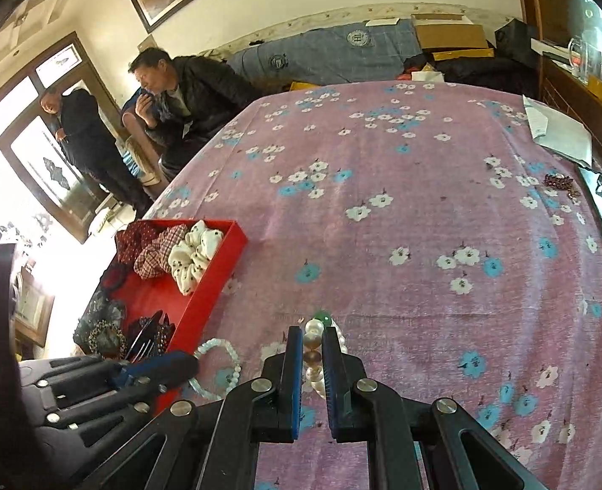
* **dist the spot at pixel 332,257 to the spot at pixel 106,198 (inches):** 135.3
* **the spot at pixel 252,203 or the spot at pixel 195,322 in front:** spot at pixel 195,322
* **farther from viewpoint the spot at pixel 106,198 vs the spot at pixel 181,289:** spot at pixel 106,198
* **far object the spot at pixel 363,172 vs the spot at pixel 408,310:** spot at pixel 363,172
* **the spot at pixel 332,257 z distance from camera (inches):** 10.4
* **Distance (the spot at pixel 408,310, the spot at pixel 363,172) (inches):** 8.0
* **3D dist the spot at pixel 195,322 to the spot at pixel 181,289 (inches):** 2.1
